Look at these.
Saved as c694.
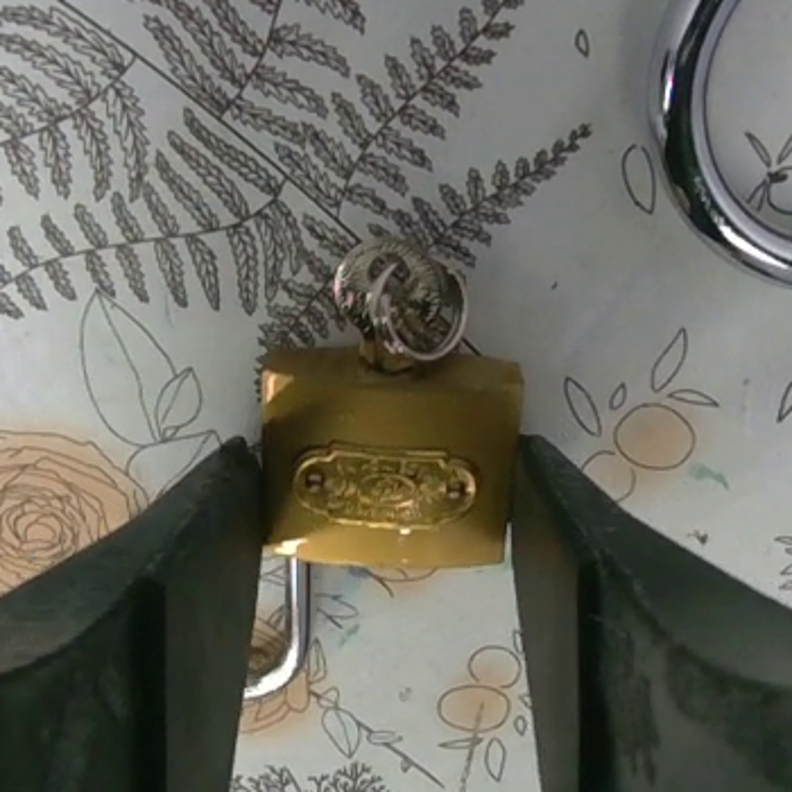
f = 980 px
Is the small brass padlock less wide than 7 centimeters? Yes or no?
yes

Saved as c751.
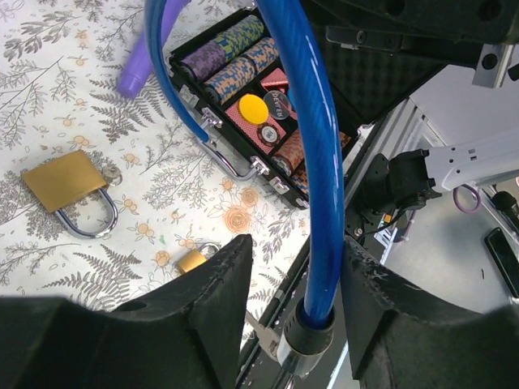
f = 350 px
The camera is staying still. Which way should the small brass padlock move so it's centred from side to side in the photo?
right

